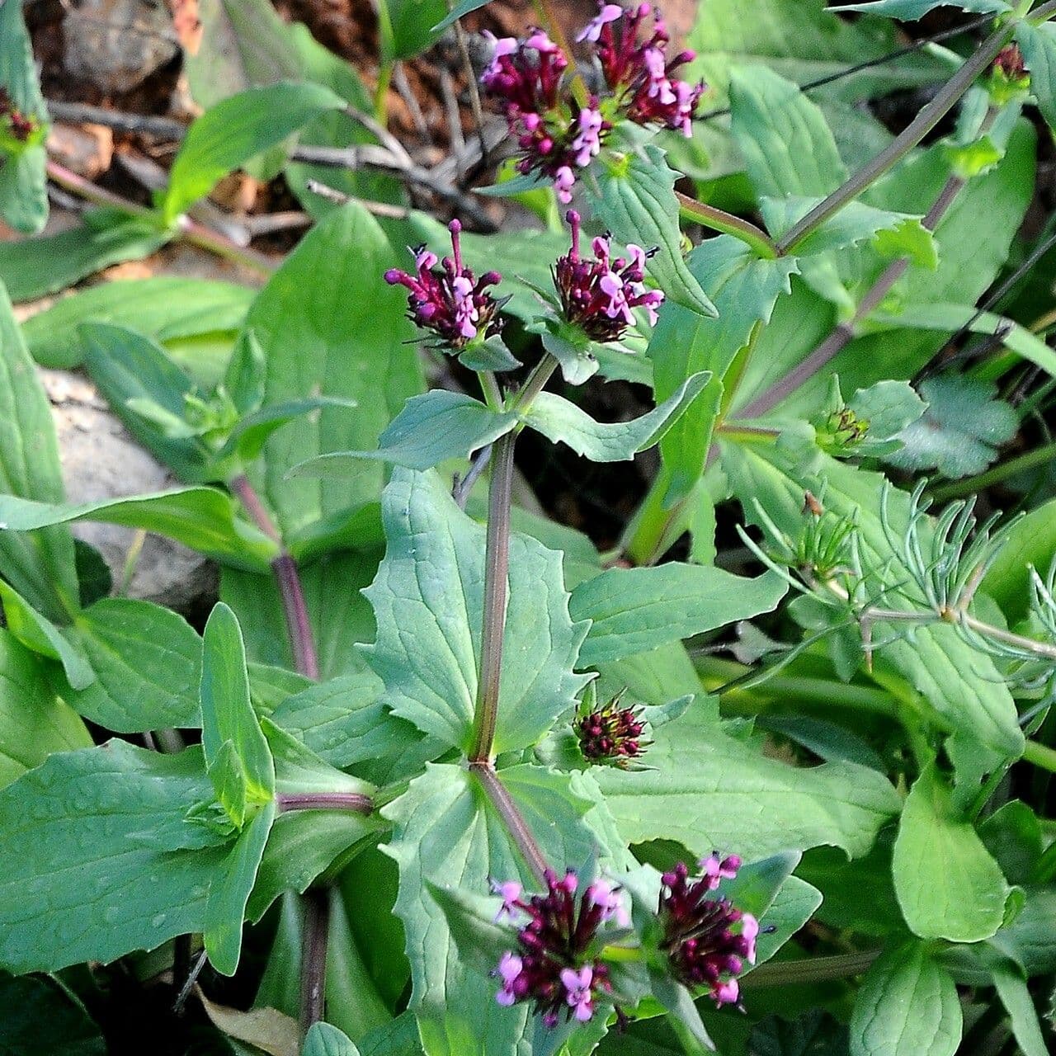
Estimate the real-world distance between the green stem at (495,596) and the flower head at (544,110). Roughly is fine.
Estimated: 10 cm.
Does the flower cluster at (558,946) have a width larger than 1 cm?
Yes.
Determine whether the purple stem at (284,581) or the flower head at (544,110) is closer to the camera.
The closer one is the flower head.
How wide does the hand have to open to take the serrated leaf at (332,361)? Roughly is fine.
Something like 4 cm.
In the actual world, the flower cluster at (558,946) is how far from the serrated leaf at (332,361)? Roughly is fine.
Best guess: 22 cm.
Can you tell me which is farther away, the serrated leaf at (332,361) or the flower cluster at (558,946)?
The farther one is the serrated leaf.
